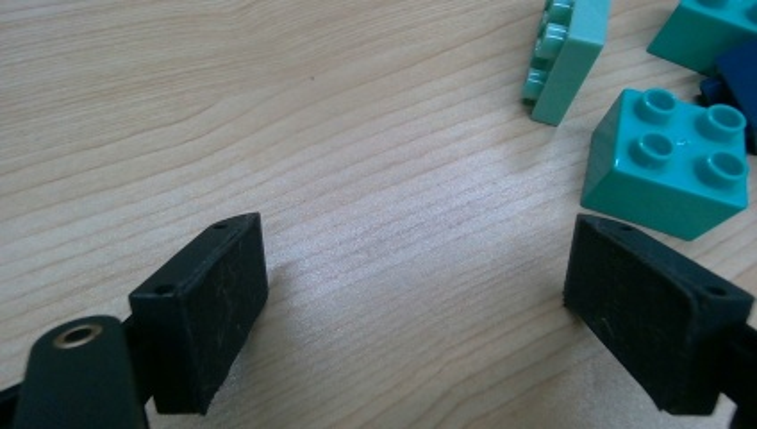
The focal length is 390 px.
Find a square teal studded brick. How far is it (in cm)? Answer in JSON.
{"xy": [670, 161], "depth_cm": 9.9}
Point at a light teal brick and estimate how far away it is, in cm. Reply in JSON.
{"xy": [566, 54], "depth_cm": 10.7}
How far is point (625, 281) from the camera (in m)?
0.073
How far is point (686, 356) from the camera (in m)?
0.061
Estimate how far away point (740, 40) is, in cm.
12.9
